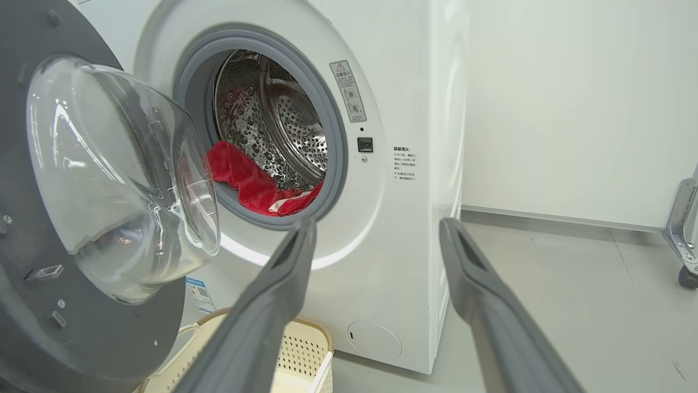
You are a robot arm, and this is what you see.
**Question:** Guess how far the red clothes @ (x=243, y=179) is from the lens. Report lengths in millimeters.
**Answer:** It's roughly 651 mm from the lens.

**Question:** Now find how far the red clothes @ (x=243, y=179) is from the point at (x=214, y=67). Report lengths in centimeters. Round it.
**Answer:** 21 cm or so.

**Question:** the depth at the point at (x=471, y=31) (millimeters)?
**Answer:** Maybe 834 mm.

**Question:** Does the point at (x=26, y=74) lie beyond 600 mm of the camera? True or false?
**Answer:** false

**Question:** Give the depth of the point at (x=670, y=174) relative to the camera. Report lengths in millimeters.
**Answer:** The point at (x=670, y=174) sits about 744 mm away.

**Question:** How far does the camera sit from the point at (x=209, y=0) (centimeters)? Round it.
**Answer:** 45 cm, roughly.

